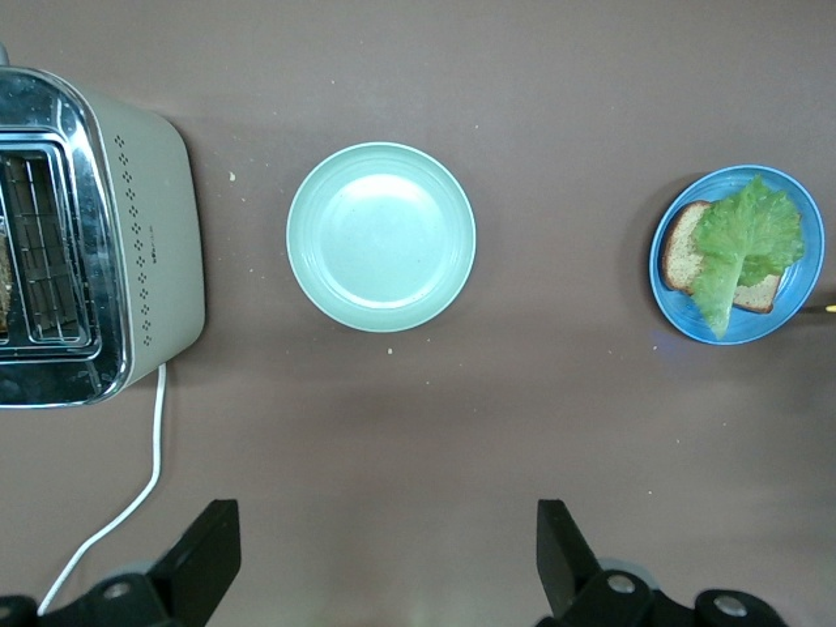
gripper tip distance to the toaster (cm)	32
